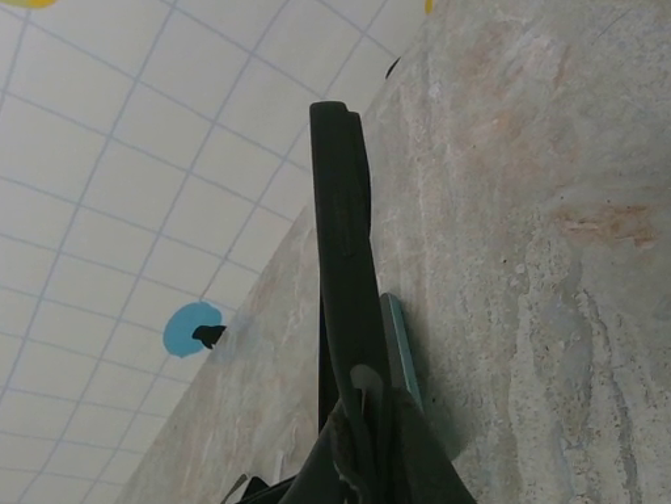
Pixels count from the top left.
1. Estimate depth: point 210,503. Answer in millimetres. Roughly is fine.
488 millimeters from the camera.
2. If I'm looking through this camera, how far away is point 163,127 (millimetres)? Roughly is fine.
Somewhere near 487 millimeters.
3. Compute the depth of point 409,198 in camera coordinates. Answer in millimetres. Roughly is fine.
About 373 millimeters from the camera.
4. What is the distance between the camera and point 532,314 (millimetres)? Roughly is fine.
I'd say 245 millimeters.
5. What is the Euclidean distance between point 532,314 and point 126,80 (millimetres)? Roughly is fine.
Somewhere around 396 millimeters.
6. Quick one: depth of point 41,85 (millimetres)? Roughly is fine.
It's roughly 446 millimeters from the lens.
